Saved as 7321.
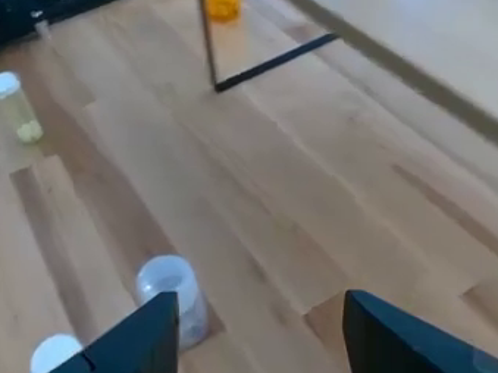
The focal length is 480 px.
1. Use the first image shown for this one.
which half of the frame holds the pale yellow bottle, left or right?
left
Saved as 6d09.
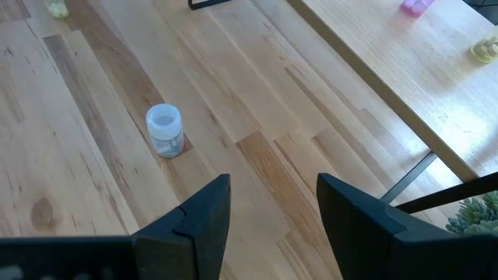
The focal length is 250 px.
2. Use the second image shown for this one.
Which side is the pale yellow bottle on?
right
